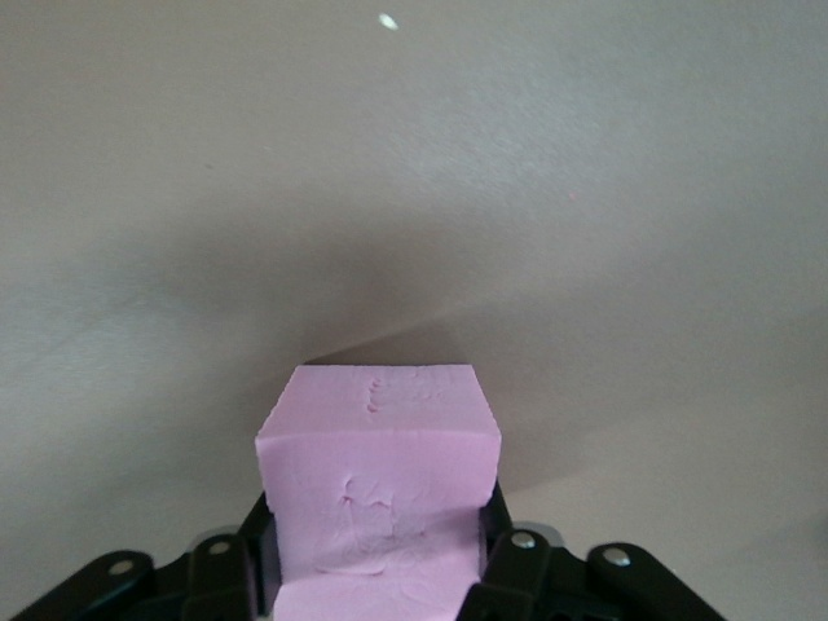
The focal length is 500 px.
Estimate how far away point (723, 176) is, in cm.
17.3
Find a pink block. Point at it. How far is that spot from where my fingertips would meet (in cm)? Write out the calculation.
Where the fingertips would meet: at (384, 494), depth ≈ 16.4 cm
Pink block: at (378, 456), depth ≈ 12.8 cm
Forward = object depth - fingertip depth = 12.8 - 16.4 = -3.6 cm
Right of the fingertips ≈ 0.1 cm
Down from the fingertips ≈ -2.3 cm
Total distance = √(forward² + right² + down²) = √((-3.6)² + 0.1² + (-2.3)²) = 4.3 cm
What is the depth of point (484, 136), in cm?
16.9
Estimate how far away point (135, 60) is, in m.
0.162
